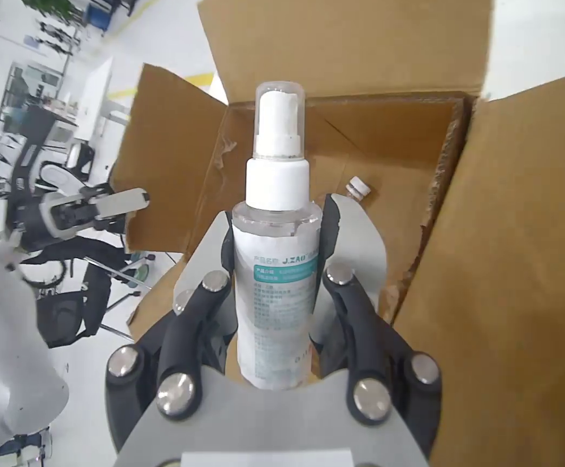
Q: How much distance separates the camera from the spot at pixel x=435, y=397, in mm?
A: 65 mm
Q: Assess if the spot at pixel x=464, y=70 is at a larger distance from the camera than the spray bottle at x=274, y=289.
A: Yes
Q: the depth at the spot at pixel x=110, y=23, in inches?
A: 164.5 in
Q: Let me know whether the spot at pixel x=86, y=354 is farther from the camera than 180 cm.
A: Yes
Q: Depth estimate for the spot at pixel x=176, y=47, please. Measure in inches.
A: 92.7 in
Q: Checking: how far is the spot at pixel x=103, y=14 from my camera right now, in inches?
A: 158.9 in
